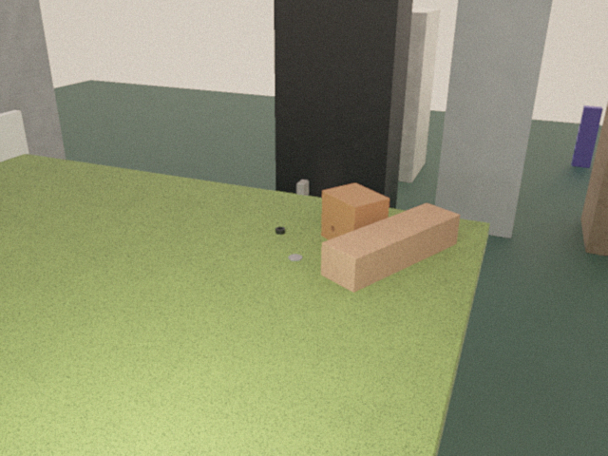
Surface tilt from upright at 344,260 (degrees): 0°
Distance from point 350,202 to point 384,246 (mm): 109 mm
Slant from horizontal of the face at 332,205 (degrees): 90°
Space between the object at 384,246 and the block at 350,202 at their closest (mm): 7 mm
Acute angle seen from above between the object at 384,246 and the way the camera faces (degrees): 48°
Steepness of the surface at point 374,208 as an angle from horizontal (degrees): 89°
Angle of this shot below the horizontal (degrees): 24°
